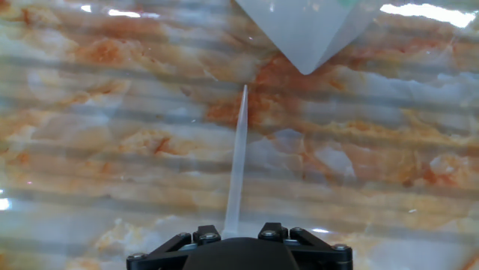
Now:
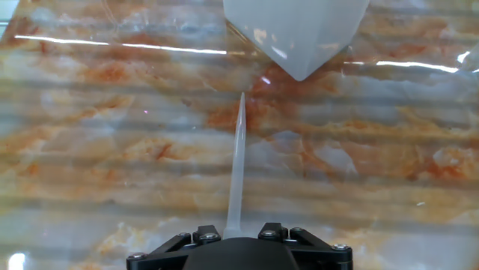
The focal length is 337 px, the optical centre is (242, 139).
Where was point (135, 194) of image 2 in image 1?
[132, 190]
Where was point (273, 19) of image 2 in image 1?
[285, 12]
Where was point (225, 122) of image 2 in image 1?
[226, 116]
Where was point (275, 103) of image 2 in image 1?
[279, 98]
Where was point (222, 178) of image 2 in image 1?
[221, 176]
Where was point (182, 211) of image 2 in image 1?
[180, 209]
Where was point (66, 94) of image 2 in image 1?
[56, 75]
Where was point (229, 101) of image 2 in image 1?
[230, 93]
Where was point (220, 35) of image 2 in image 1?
[223, 15]
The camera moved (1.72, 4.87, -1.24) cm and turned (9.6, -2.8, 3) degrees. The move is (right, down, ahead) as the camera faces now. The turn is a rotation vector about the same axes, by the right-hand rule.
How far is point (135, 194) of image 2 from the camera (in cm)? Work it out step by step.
Match in image 1: (132, 190)
Lens distortion: small
With the camera's turn undone = (132, 190) rotated by (-9.6, 2.8, -3) degrees = (150, 254)
Disparity in y = 254 − 194 = 60 px
Pixels from centre = 254 − 139 = 115 px
Depth = (focal length × move down − pixels from centre × move ahead) ÷ disparity = (337 × 4.87 − 115 × (-1.24)) ÷ 60 = (1641.19 − (-142.6)) ÷ 60 = 1783.79 ÷ 60 = 29.7 cm
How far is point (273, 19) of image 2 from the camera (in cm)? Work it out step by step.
Match in image 1: (285, 12)
Lens distortion: small
With the camera's turn undone = (285, 12) rotated by (-9.6, 2.8, -3) degrees = (294, 70)
Disparity in y = 70 − 19 = 51 px
Pixels from centre = 70 − 139 = -69 px
Depth = (focal length × move down − pixels from centre × move ahead) ÷ disparity = (337 × 4.87 − (-69) × (-1.24)) ÷ 51 = (1641.19 − 85.56) ÷ 51 = 1555.63 ÷ 51 = 30.5 cm
